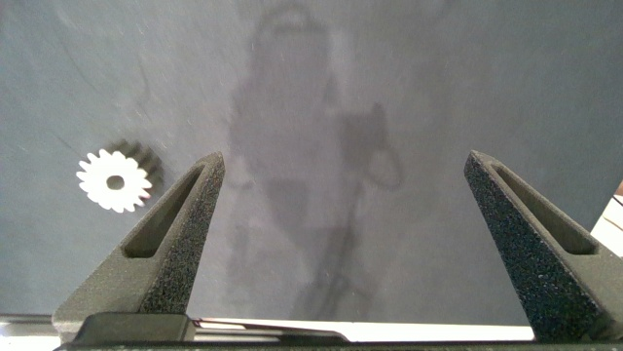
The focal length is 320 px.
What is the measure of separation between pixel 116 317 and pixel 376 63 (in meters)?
0.239

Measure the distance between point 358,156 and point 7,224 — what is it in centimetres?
31.7

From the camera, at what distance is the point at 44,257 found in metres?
0.295

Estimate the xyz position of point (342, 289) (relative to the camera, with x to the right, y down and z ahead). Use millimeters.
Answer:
(29, 123, 344)

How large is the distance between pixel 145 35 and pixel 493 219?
24.9 cm

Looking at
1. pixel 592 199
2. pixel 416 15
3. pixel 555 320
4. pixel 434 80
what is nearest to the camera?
pixel 555 320

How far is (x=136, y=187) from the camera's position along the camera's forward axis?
245 millimetres

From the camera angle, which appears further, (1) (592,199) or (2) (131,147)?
(1) (592,199)

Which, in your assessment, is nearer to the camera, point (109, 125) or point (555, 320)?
point (555, 320)

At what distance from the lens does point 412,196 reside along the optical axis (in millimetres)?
305

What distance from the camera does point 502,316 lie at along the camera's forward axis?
387mm

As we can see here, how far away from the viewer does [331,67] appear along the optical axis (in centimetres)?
25.0

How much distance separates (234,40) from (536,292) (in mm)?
234

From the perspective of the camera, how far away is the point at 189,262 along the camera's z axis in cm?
9.2

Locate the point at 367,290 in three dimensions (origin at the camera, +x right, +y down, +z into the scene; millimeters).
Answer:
(57, 126, 348)

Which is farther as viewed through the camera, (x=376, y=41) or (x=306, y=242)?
(x=306, y=242)

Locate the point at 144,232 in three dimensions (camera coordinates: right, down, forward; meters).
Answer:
(-0.046, 0.015, 0.085)

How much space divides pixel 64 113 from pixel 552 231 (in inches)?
12.31

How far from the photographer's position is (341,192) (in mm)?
296

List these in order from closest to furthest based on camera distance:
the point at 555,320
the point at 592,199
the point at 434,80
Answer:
the point at 555,320, the point at 434,80, the point at 592,199

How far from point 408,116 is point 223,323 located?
30.6cm

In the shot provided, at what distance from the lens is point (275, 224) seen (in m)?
0.303

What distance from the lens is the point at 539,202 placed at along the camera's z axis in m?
0.094
